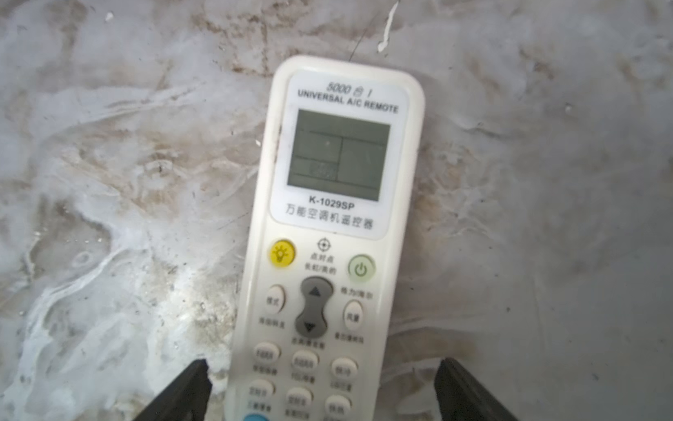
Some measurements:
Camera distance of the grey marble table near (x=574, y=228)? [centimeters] The camera is 10.9 cm from the grey marble table near (x=574, y=228).
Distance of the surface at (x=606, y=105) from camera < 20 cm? Yes
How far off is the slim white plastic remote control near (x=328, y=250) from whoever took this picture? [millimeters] The slim white plastic remote control near (x=328, y=250) sits about 89 mm away.
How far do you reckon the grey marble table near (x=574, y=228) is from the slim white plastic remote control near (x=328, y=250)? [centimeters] Around 9.6 cm.
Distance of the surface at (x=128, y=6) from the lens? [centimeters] 10.7 cm.
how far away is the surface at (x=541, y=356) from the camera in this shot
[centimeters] Depth: 11.0 cm.
